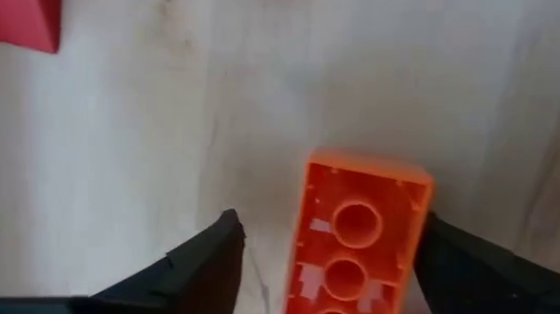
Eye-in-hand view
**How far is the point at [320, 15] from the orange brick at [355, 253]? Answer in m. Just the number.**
0.063

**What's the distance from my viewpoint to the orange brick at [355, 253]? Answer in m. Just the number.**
0.081

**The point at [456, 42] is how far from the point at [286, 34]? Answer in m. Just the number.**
0.045

